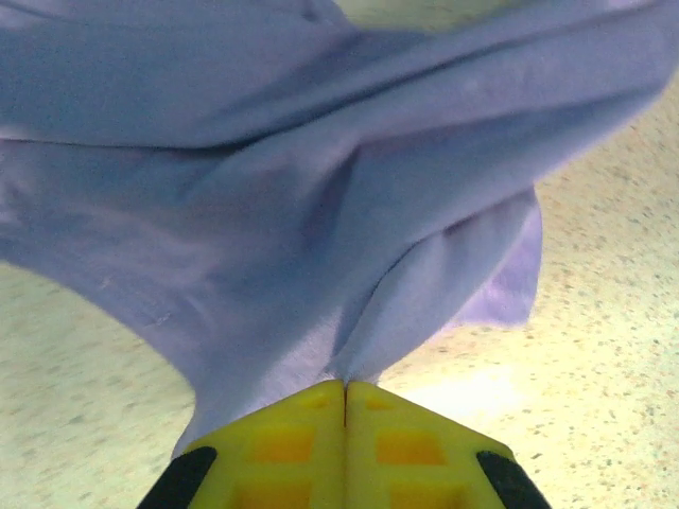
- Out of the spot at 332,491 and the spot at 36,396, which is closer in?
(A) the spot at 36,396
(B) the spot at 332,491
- (B)
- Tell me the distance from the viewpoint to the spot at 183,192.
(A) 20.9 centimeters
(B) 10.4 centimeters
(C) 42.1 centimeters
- (A)
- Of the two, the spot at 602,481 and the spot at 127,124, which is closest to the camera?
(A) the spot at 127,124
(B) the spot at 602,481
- (A)
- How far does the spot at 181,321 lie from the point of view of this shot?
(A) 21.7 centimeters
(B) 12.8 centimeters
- (A)
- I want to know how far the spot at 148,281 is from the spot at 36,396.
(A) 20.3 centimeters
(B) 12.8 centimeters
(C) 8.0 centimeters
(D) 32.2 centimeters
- (C)
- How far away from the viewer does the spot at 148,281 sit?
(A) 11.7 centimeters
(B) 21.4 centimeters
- (B)
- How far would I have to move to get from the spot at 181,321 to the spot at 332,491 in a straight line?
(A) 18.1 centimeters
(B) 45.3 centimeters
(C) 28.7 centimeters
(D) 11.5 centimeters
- (A)
